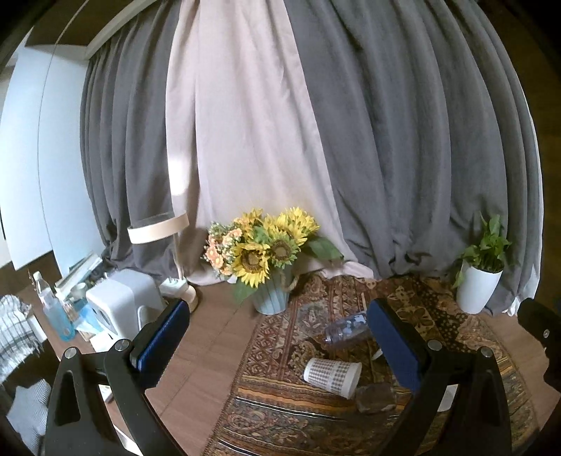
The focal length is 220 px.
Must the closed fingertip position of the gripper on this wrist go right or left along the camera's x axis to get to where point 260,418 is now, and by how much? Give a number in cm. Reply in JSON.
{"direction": "left", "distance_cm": 3.1}

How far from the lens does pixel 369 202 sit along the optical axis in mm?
515

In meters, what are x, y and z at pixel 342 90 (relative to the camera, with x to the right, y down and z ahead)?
(0.158, -0.362, 0.422)

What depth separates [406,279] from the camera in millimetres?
607

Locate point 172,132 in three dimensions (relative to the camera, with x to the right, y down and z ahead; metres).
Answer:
(-0.330, -0.330, 0.559)

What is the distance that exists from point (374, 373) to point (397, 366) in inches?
14.91

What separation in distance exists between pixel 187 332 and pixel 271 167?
0.50 m

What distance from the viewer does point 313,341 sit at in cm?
45.7

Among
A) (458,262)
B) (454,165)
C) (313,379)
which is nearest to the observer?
(313,379)

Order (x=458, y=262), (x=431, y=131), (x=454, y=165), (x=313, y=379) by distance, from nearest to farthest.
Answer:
(x=313, y=379) < (x=431, y=131) < (x=454, y=165) < (x=458, y=262)

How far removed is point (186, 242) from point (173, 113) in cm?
45.1

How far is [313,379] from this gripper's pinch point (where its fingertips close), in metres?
0.30

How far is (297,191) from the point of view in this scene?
0.57 metres

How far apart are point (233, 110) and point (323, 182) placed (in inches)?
12.74

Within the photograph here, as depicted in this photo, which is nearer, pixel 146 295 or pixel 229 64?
pixel 146 295

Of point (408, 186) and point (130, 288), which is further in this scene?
point (408, 186)

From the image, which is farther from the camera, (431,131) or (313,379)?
(431,131)

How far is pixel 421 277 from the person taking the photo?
0.59m

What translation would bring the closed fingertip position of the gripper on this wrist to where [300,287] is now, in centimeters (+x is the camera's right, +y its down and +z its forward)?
(7.3, 12.5, 54.9)

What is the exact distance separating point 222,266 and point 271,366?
23.8cm

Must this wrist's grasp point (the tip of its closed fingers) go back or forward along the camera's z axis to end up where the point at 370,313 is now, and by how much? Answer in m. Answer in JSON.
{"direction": "back", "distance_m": 0.026}

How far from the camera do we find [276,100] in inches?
18.24

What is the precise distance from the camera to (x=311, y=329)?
1.634ft

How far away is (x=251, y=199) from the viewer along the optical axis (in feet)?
1.96

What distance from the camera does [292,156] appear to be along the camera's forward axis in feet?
1.71

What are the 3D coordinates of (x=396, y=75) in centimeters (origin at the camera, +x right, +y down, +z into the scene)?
(29.4, -40.5, 36.2)

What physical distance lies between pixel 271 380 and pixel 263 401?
52mm
